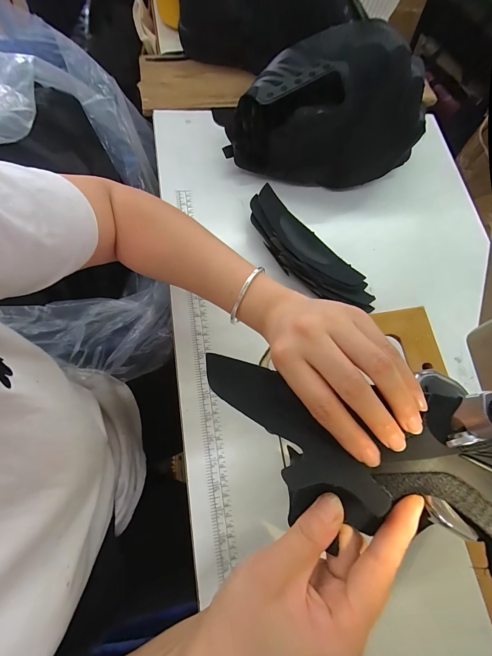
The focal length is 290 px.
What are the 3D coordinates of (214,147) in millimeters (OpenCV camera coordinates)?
(-48, -280, 449)

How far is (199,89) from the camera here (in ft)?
1.617

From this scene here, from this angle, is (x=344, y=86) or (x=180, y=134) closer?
(x=344, y=86)

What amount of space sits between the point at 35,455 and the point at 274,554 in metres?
0.179

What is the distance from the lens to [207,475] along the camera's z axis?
12.91 inches

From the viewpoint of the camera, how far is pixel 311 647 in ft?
0.481

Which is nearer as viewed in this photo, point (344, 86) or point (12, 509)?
point (12, 509)

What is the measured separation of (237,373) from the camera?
0.208m

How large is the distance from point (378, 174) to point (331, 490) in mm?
464

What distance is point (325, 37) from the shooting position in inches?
14.37

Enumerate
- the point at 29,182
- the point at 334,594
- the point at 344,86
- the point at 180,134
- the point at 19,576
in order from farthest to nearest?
1. the point at 180,134
2. the point at 344,86
3. the point at 29,182
4. the point at 19,576
5. the point at 334,594

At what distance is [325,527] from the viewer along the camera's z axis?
0.568ft

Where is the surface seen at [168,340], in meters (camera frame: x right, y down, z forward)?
(-0.122, 0.020, 0.460)

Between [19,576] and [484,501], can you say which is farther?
[19,576]

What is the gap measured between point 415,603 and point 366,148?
1.839 ft

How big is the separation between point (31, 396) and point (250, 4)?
0.630 metres

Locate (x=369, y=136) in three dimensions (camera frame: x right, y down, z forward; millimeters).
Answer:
(173, -268, 405)

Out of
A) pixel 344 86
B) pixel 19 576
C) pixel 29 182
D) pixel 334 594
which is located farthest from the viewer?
pixel 344 86

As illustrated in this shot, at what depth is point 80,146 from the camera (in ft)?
1.378

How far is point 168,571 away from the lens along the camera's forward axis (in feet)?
1.172

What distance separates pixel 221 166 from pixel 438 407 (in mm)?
431

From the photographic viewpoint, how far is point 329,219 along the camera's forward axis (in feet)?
1.490

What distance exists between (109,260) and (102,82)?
296mm
